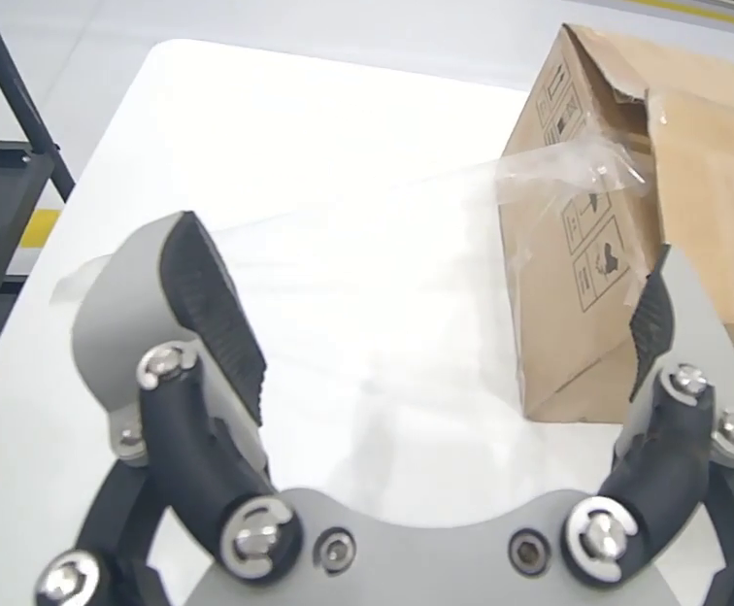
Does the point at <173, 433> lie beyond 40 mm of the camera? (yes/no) yes
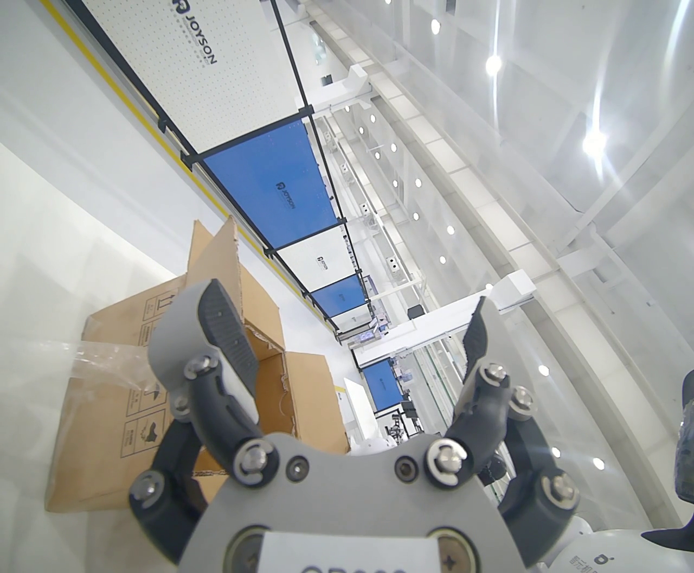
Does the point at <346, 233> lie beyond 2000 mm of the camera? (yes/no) yes
